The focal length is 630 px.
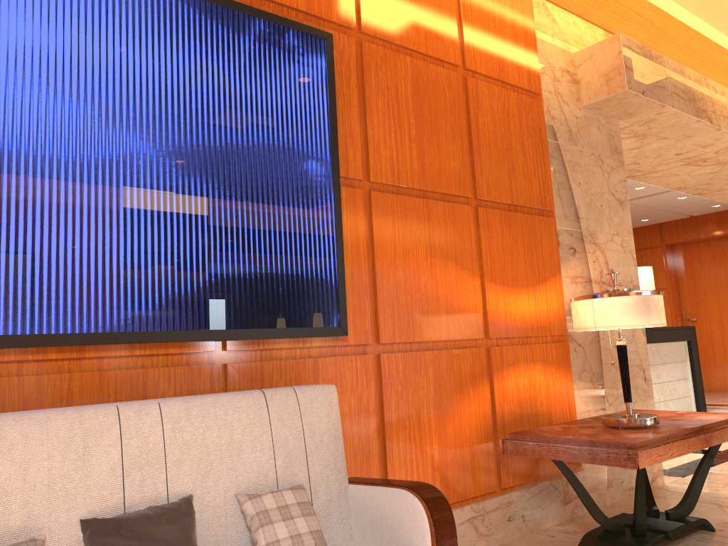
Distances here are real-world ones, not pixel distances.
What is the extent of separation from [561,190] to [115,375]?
3132 millimetres

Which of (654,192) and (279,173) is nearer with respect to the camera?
(279,173)

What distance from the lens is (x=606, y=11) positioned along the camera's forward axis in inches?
199

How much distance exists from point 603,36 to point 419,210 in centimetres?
278

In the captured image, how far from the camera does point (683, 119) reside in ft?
16.5

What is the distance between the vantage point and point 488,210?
3.67 m

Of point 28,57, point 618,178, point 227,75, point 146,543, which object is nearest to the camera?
point 146,543

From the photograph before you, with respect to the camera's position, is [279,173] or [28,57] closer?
[28,57]

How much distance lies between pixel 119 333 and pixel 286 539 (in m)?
0.89

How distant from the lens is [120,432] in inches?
76.4

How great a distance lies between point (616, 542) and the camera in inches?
119

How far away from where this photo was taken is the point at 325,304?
2.78 metres

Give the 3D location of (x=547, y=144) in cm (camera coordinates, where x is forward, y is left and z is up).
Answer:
(426, -124, 70)

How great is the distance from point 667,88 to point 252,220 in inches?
144

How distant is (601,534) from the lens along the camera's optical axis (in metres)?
3.13

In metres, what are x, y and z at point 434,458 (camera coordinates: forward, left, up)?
(3.10, -0.35, -1.04)

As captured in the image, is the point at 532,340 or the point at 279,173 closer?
the point at 279,173

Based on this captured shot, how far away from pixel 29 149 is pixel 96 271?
18.2 inches

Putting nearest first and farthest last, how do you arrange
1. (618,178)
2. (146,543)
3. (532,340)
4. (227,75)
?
(146,543) → (227,75) → (532,340) → (618,178)

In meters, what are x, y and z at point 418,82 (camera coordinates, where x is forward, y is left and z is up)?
(3.47, -0.30, 0.91)

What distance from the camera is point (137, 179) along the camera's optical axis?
233cm

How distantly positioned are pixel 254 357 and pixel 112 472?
80 cm

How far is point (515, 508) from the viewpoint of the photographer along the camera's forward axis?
3480 millimetres
